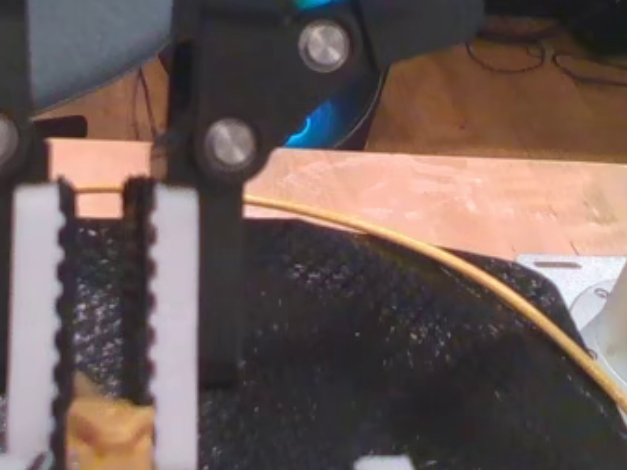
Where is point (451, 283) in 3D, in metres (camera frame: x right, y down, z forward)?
(0.073, 0.026, 0.618)

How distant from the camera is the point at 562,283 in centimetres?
73.4

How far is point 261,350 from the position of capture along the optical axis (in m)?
0.553

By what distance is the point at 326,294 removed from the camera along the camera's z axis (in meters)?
0.592

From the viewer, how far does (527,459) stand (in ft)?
1.763

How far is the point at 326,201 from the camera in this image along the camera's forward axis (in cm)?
76.8

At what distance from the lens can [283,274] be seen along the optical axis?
1.958 ft

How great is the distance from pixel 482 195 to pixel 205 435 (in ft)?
1.214

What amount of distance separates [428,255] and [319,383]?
0.120 m

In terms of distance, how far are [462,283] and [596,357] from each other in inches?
3.85

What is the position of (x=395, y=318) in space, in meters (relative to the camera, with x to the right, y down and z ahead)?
(0.042, 0.043, 0.589)

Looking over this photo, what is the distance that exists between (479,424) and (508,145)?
1802 millimetres

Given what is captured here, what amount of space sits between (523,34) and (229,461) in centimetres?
229.5

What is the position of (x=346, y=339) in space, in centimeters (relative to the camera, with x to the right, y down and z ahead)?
(1.7, 5.2, 57.1)

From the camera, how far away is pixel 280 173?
30.57 inches

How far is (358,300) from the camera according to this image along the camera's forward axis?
1.948 ft

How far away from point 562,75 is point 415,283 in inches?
79.99

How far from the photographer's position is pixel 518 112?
2404mm
